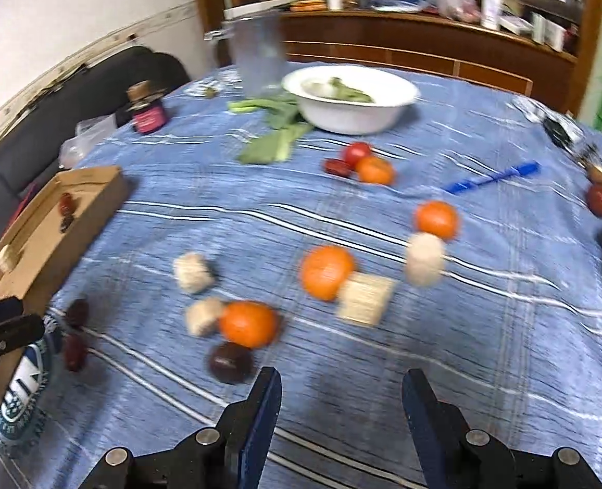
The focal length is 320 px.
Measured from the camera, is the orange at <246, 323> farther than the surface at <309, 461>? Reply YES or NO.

YES

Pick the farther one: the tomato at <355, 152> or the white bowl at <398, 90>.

white bowl

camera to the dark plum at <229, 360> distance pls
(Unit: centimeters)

16.6

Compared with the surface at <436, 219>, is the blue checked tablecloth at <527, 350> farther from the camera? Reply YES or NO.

NO

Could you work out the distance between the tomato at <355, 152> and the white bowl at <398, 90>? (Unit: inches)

5.3

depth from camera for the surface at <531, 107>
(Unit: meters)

0.371

